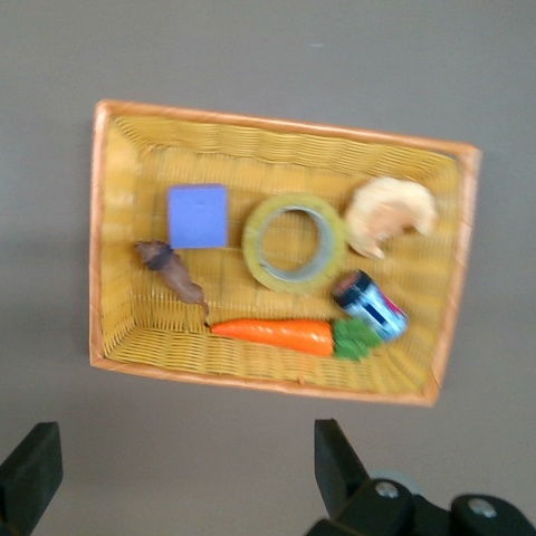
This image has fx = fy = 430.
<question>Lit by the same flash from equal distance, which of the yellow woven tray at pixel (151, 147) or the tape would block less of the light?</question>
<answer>the tape</answer>
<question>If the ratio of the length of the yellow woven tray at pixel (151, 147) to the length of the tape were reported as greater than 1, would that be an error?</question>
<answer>no</answer>
